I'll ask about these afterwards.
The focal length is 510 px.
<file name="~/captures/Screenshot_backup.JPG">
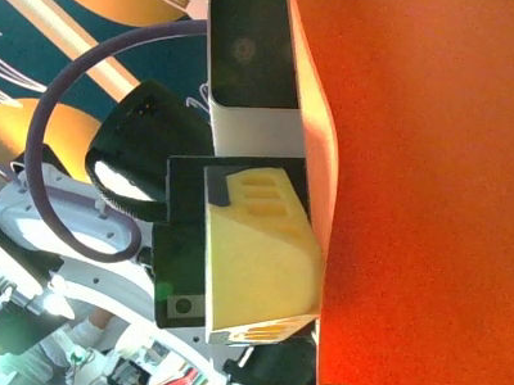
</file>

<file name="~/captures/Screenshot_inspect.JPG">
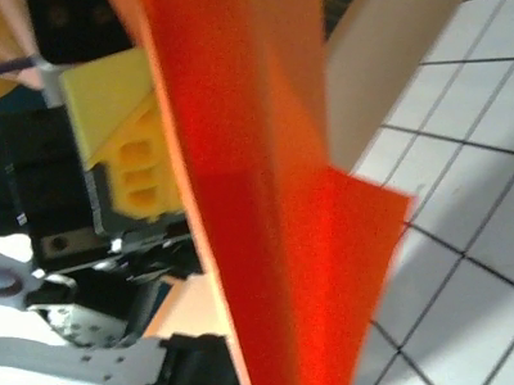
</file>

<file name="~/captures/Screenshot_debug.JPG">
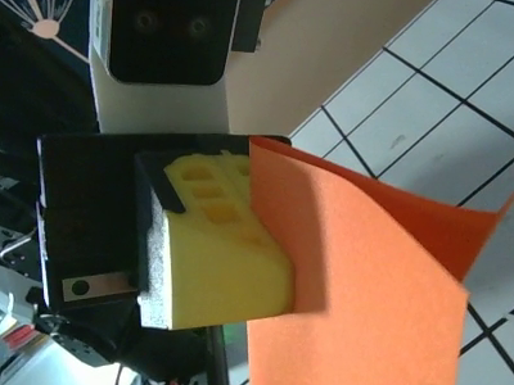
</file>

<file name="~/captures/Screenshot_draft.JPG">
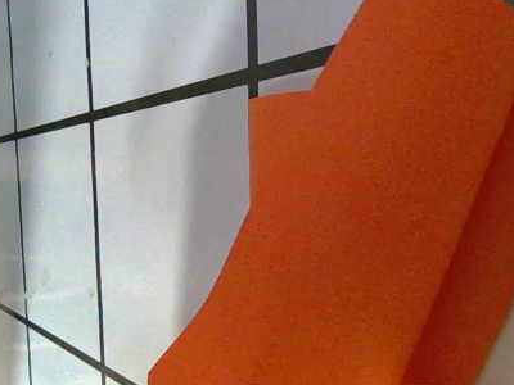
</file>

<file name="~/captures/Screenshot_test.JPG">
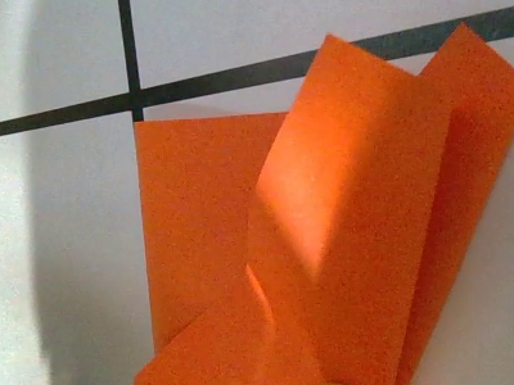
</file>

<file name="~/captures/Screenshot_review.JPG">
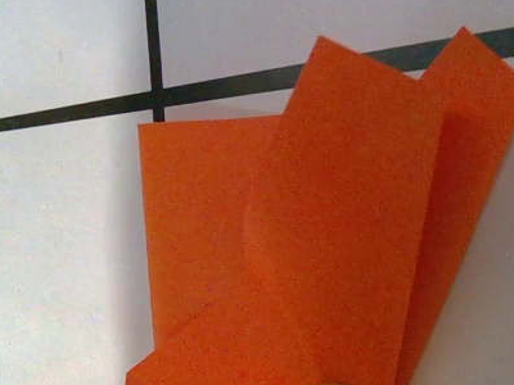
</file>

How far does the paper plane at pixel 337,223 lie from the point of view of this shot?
about 3.2 in
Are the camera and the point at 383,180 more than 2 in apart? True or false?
true
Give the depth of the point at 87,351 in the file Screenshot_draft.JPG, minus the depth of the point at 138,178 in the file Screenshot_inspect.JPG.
1.5 in
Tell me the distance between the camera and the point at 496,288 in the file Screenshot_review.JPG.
about 2.8 in
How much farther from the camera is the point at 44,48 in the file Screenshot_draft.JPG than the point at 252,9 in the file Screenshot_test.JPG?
5.9 in
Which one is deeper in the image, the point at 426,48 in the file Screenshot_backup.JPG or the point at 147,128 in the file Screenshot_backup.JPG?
the point at 147,128 in the file Screenshot_backup.JPG
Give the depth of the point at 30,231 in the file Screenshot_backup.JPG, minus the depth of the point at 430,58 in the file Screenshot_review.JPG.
13.6 in
